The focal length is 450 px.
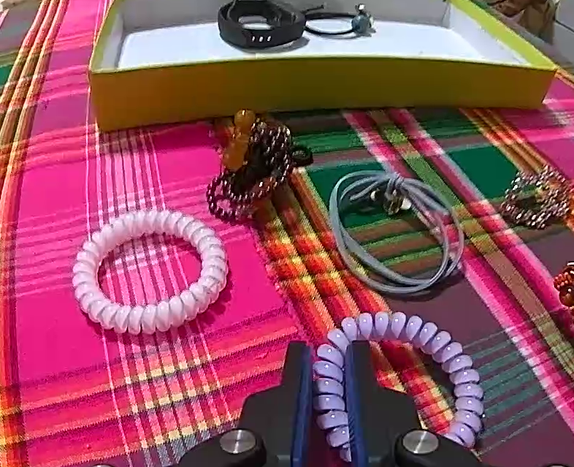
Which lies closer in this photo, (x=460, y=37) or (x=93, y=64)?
(x=93, y=64)

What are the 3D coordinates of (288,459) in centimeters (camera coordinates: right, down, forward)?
(0.0, 4.2, 7.7)

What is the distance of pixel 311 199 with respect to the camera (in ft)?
0.614

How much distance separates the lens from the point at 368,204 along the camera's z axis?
0.187 metres

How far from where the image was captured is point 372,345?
0.141 meters

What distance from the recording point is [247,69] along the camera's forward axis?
0.204 meters

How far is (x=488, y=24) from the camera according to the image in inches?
11.95

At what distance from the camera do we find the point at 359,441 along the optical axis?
80mm

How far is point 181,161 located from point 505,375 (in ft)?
0.524

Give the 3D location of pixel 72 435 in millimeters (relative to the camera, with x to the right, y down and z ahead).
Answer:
(-65, 59, 113)

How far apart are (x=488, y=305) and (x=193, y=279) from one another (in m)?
0.109

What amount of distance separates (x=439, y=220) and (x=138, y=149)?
141 mm

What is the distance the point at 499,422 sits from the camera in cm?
12.2

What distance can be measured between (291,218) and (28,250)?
0.353ft

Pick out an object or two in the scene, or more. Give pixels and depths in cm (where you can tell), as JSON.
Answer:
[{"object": "black band", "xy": [261, 21]}, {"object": "yellow-green box", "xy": [321, 84], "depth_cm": 22.0}, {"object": "pale pink coil bracelet", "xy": [150, 270]}, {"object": "lilac coil bracelet", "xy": [439, 347]}, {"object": "thin black cord bracelet", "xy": [341, 21]}]

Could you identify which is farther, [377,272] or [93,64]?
[93,64]

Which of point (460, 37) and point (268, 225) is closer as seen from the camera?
point (268, 225)

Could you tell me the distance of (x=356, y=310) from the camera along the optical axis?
15.1 cm
